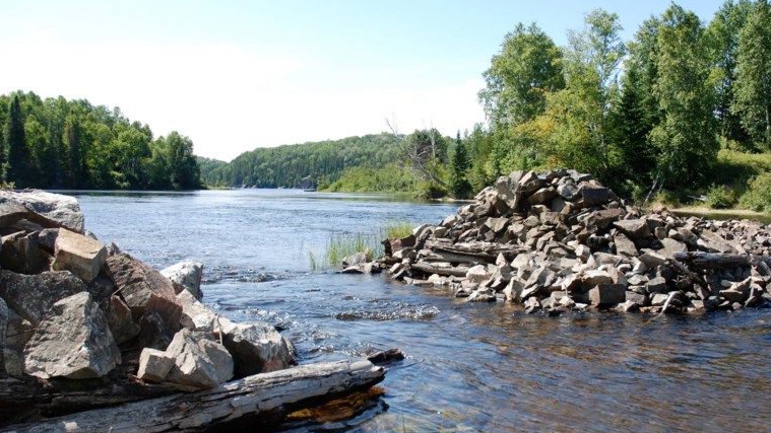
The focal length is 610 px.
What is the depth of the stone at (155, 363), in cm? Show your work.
Opposite edges: (138, 365), (174, 365)
Actual size ≈ 29.9 cm
Apparent size = 174 - 138 = 36 px
Depth = focal length × actual size / apparent size = 610 × 29.9 / 36 = 506.6 cm
